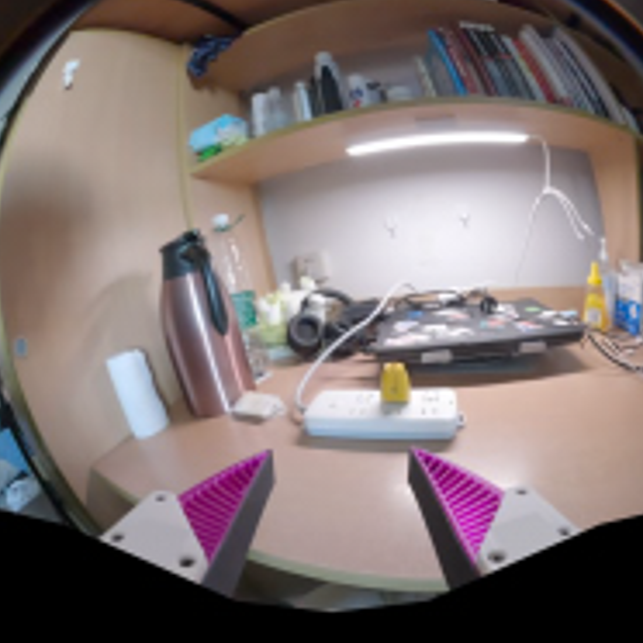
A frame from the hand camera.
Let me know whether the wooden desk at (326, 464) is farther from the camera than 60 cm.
No
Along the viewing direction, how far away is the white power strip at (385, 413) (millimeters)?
About 319 mm from the camera.
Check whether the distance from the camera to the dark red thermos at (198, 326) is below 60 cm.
Yes
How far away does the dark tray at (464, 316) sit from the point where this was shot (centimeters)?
Depth: 51.9 cm.
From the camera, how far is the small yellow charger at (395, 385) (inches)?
Maybe 13.1 in.
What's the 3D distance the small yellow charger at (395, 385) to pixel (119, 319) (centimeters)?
It comes to 43.9 cm.
